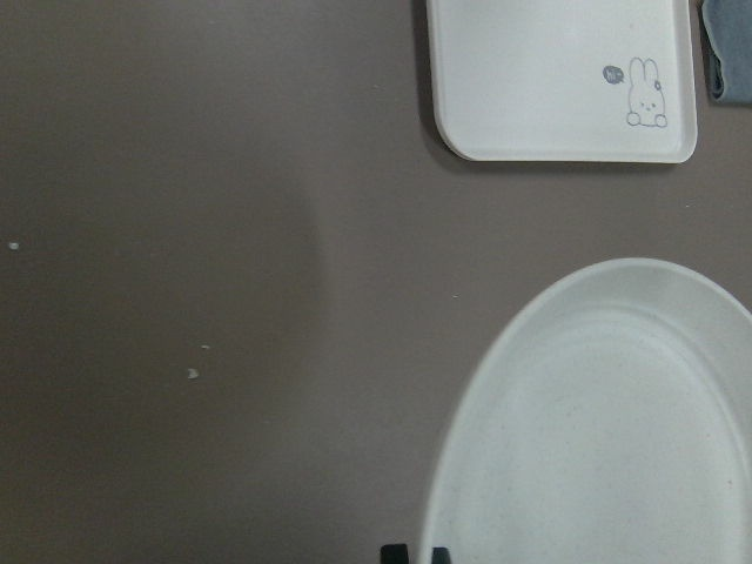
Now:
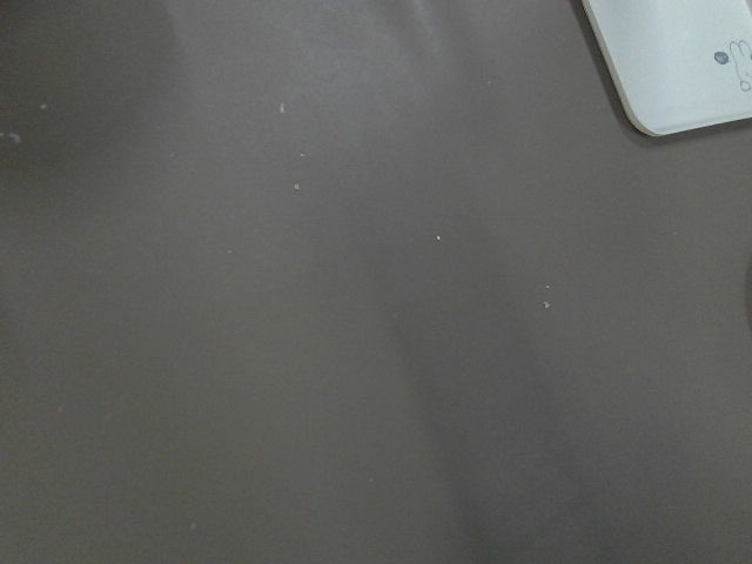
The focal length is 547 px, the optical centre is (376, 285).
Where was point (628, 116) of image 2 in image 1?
[435, 122]
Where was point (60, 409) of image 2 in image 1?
out of view
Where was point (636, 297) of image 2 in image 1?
[357, 378]
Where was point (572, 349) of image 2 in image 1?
[218, 441]
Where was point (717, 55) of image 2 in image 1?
[608, 70]
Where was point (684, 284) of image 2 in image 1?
[443, 368]
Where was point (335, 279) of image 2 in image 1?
out of view
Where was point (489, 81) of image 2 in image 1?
[203, 18]
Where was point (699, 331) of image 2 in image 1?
[445, 434]
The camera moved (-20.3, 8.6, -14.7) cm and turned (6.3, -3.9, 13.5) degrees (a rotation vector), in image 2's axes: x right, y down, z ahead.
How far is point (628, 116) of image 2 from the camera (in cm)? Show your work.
Same point in image 1: (435, 122)
Lens distortion: small
With the camera's turn undone = (435, 122) rotated by (-6.3, 3.9, -13.5) degrees = (438, 171)
Disparity in x = 438 - 628 = -190 px
Pixels from centre = 438 - 376 = 62 px
Depth = (focal length × move right - pixels from centre × move ahead) / disparity = (547 × (-20.3) - 62 × (-14.7)) / (-190) = (-11104.1 - (-911.4)) / (-190) = -10192.7 / (-190) = 53.6 cm
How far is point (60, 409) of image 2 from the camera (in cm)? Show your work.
Same point in image 1: out of view, so can't triangulate
Depth ≈ 29.7 cm
